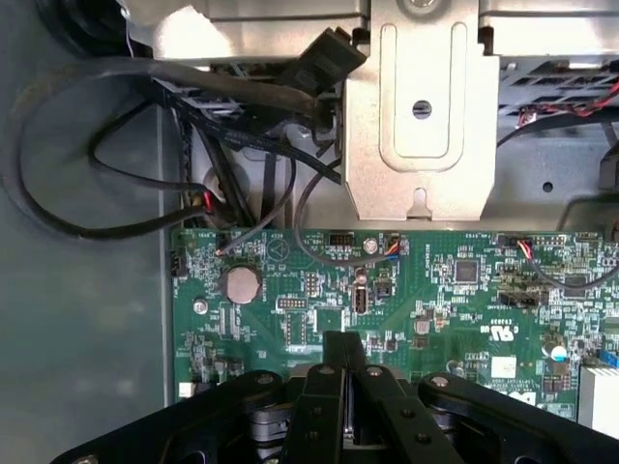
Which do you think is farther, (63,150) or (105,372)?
(105,372)

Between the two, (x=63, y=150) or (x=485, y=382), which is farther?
(x=485, y=382)

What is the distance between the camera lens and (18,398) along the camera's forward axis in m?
0.112

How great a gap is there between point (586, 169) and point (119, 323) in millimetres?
253

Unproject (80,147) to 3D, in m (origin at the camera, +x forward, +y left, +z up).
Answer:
(0.138, 0.084, 0.033)

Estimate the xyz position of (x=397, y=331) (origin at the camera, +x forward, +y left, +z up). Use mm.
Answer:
(209, -48, -52)

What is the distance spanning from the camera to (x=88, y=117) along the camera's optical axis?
0.467 ft

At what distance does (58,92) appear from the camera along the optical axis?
0.334ft

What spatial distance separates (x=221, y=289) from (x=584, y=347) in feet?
0.654

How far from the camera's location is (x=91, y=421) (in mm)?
147

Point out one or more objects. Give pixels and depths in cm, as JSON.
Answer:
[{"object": "green board", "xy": [436, 291], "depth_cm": 20.6}]

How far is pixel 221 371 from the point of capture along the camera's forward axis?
0.216 meters

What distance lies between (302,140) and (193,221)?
0.253ft

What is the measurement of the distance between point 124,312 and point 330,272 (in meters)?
0.103

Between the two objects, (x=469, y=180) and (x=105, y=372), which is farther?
(x=105, y=372)

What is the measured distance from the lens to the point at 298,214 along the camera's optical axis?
0.690 ft

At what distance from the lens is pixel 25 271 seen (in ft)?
0.370

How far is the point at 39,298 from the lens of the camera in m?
0.118
